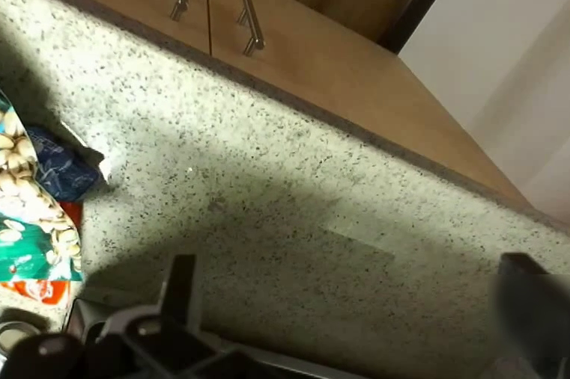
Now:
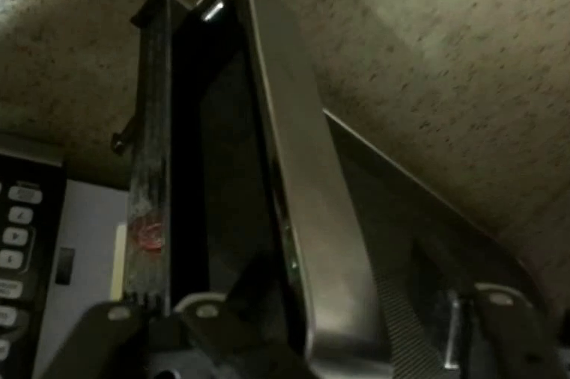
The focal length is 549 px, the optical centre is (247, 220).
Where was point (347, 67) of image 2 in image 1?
[339, 279]
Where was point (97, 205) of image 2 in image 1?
hidden
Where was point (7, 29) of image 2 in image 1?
[140, 252]
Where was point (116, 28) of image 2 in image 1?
[203, 254]
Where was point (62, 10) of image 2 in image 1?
[174, 244]
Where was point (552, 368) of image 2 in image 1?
on the gripper
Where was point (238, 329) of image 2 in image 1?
on the gripper
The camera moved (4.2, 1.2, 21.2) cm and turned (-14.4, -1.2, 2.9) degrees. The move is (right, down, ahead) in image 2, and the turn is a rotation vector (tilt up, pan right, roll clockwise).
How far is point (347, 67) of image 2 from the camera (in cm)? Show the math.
Same point in image 1: (339, 279)
Lens distortion: small
Without the rotation = (339, 279) rotated by (14.4, 1.2, -2.9) degrees = (351, 135)
Shift in y = 135 − 67 = 68 px
Pixels from centre = 135 − 220 = -85 px
Depth = (focal length × move down − pixels from centre × move ahead) / shift = (549 × 1.2 − (-85) × 21.2) / 68 = (658.8 − (-1802)) / 68 = 2460.8 / 68 = 36.2 cm
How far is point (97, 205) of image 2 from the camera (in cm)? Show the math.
Same point in image 1: hidden, so can't triangulate
Depth ≈ 36.5 cm
